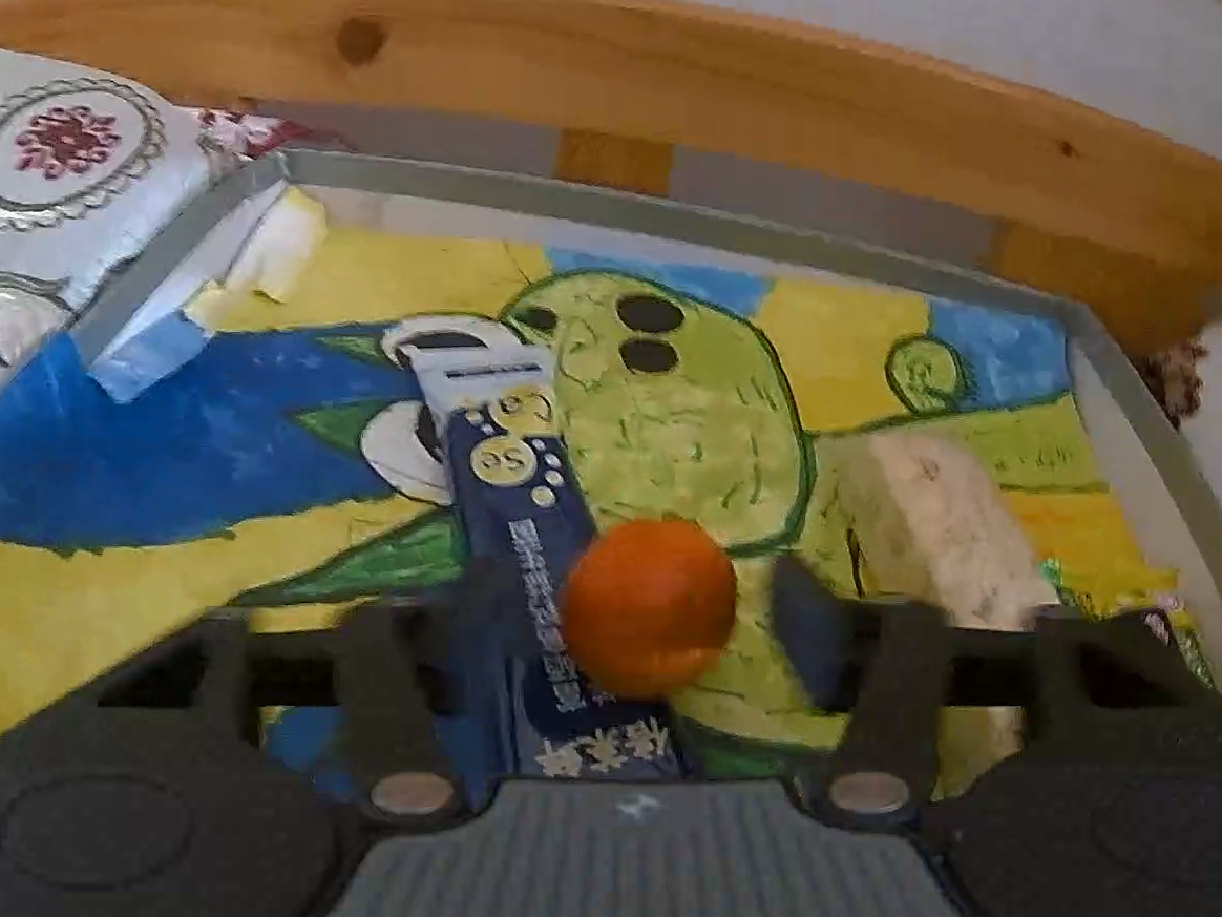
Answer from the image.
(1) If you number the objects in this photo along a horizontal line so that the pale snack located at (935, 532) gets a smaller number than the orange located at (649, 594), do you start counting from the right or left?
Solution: Right
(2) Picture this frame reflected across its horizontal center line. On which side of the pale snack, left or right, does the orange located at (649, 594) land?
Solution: Left
